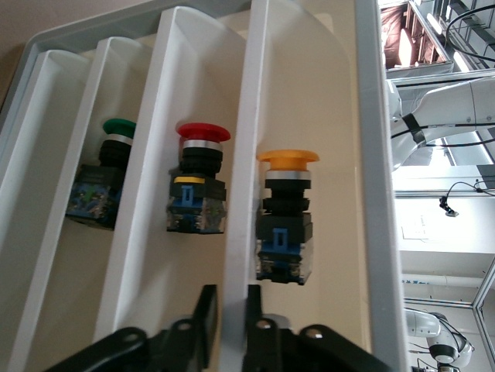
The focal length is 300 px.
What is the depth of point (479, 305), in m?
2.22
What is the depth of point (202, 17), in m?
0.21
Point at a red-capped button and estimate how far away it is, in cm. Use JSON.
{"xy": [193, 131], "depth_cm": 20.4}
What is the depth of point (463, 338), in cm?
134.1
